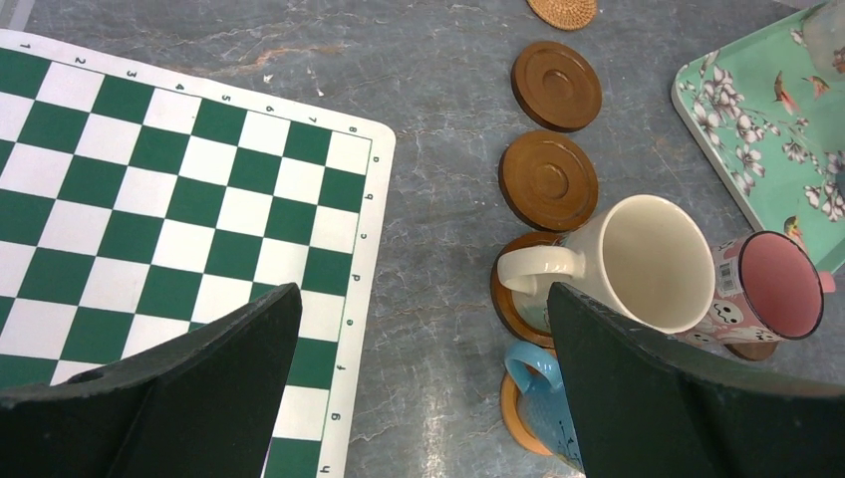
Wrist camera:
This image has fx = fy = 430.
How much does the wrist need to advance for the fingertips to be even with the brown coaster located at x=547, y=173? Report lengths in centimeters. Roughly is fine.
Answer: approx. 25cm
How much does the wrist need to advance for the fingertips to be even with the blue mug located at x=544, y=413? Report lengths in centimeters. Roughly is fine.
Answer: approx. 2cm
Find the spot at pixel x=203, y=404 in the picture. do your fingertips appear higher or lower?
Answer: higher
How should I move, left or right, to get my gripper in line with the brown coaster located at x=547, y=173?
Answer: right
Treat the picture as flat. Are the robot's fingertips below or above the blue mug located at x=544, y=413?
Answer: above
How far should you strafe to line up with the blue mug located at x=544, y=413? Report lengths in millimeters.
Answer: right: 84mm
